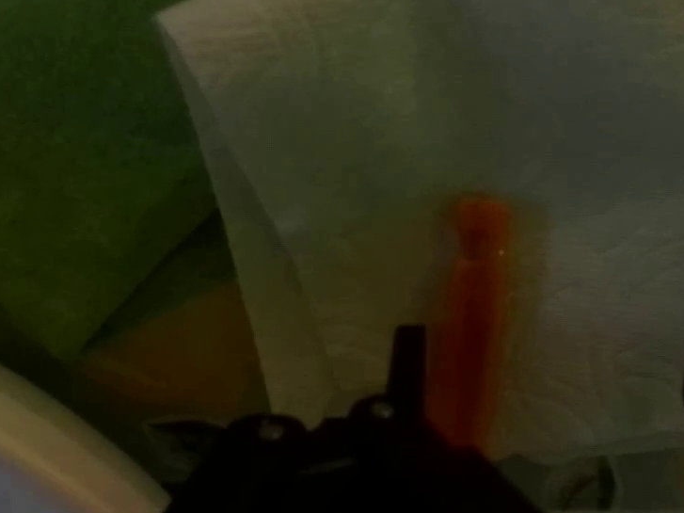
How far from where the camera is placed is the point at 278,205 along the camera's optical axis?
0.148 metres

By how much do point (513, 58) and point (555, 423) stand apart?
0.086 m

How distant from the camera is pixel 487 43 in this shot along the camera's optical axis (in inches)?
5.23

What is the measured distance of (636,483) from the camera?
0.179 meters

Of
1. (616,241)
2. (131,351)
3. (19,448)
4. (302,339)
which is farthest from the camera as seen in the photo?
(131,351)

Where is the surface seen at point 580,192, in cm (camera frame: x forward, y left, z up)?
(14.3, -5.1, 1.4)

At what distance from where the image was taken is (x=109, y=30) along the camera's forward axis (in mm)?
153

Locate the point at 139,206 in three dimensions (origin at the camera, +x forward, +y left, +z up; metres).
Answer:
(0.165, 0.045, 0.011)

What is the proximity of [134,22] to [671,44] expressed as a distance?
4.33 inches

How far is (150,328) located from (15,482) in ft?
0.243

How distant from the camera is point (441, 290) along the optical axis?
0.154m

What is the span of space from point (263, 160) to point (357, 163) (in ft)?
0.061

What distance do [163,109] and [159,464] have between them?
0.114 m

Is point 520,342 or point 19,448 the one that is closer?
point 19,448

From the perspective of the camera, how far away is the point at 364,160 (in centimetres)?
14.3

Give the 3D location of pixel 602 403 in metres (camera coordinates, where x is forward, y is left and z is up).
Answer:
(0.157, -0.062, -0.035)

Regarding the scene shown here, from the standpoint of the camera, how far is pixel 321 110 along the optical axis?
0.443 ft

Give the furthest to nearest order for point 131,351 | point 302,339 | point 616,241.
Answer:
point 131,351 > point 302,339 > point 616,241

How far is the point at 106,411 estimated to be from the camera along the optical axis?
0.211 metres

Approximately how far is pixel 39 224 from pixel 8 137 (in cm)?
2.0

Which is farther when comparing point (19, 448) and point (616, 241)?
point (616, 241)

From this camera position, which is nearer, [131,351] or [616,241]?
[616,241]

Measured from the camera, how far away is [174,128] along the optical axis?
158 millimetres
